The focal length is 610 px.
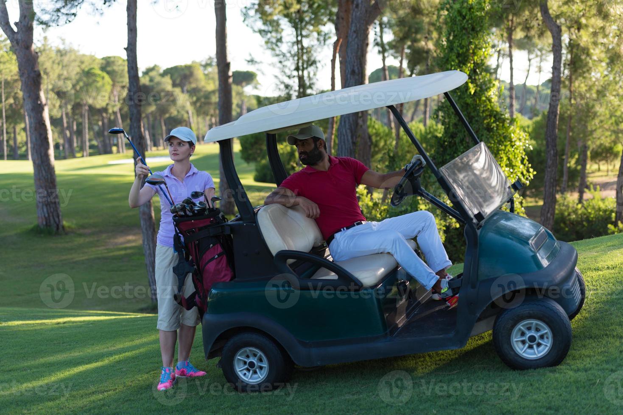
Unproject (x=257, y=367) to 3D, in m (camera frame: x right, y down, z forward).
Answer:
(-0.37, 1.10, 4.15)

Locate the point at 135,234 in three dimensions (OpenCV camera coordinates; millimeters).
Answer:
(-5893, 904, 20344)

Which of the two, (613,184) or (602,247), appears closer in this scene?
(602,247)

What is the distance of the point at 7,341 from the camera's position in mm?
6605

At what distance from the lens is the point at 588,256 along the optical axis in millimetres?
6438

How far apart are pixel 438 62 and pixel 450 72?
24.3 ft

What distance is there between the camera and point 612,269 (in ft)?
17.9

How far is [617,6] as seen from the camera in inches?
670

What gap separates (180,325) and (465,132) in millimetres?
8399

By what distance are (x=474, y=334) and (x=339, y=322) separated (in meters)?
0.86

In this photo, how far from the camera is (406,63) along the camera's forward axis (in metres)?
30.6

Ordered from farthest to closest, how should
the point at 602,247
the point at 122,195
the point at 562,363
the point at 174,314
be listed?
the point at 122,195 → the point at 602,247 → the point at 174,314 → the point at 562,363

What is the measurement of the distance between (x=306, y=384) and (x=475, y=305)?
4.20 ft

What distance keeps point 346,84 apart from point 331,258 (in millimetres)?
8742

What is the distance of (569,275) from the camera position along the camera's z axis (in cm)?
386

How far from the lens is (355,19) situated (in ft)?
41.7

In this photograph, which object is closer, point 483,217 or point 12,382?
point 483,217

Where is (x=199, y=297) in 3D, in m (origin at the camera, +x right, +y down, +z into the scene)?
(-0.80, 0.64, 4.31)

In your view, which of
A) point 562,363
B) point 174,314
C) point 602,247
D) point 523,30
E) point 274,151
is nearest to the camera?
point 562,363

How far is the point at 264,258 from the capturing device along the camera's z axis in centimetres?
417

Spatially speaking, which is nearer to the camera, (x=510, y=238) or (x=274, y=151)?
(x=510, y=238)

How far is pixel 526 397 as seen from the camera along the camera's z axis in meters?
3.33

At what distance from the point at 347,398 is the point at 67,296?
35.1 feet
